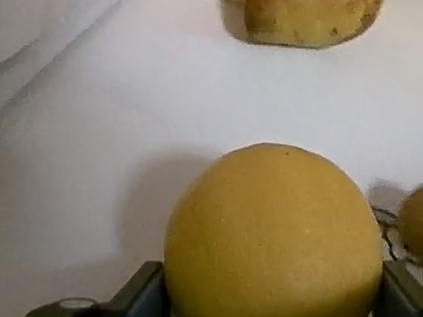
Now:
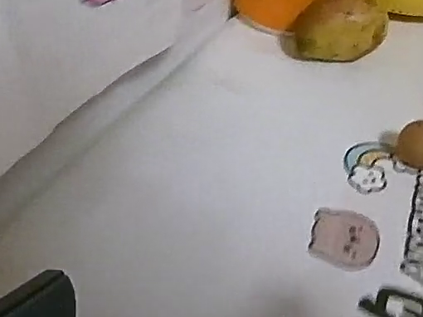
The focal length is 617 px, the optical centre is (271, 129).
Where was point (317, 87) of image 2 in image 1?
[273, 96]
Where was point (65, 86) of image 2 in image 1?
out of view
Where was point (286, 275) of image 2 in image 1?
out of view
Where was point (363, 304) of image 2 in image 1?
out of view
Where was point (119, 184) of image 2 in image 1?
out of view
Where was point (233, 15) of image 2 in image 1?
out of view
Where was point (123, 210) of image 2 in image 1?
out of view
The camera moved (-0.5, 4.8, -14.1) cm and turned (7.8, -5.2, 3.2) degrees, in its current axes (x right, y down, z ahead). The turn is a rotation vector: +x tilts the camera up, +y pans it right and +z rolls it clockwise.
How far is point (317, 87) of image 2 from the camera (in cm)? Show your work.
Same point in image 1: (273, 96)
Lens distortion: small
With the camera's turn undone = (273, 96) rotated by (-7.8, 5.2, -3.2) degrees = (330, 179)
Shift in y = 179 - 87 = 92 px
Pixels from centre = 179 - 129 = 50 px
Depth = (focal length × move down - pixels from centre × move ahead) / shift = (617 × 4.8 - 50 × (-14.1)) / 92 = (2961.6 - (-705)) / 92 = 3666.6 / 92 = 39.9 cm
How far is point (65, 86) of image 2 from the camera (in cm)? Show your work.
Same point in image 1: out of view, so can't triangulate
Estimated depth ≈ 24.3 cm
